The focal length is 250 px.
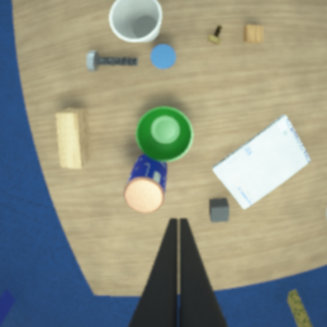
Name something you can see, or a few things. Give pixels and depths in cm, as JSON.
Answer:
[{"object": "block", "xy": [73, 137], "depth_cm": 43.3}, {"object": "bolt", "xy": [108, 61], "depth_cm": 40.5}, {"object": "cup", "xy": [136, 16], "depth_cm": 38.2}, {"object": "cylinder", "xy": [162, 56], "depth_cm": 37.6}, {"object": "cube", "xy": [219, 209], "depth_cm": 49.2}, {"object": "can", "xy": [146, 185], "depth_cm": 38.4}]

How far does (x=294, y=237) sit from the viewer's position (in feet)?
1.84

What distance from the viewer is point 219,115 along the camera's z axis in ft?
1.50

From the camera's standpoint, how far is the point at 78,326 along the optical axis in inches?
86.56

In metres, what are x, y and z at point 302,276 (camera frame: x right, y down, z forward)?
(1.159, 1.014, 1.760)

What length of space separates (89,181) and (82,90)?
0.20m

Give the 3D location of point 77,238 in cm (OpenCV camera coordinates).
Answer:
(-21.8, 19.6, 59.4)

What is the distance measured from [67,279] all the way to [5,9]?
81.64 inches

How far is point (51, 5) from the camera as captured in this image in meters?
0.39

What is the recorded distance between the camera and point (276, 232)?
1.825ft

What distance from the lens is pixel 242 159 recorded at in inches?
18.74

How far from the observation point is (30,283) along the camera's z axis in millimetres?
1978

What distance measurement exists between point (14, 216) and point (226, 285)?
5.491ft

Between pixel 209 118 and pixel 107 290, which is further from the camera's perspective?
pixel 107 290

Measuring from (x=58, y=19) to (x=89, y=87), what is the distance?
15.4cm

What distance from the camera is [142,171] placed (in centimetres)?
40.3
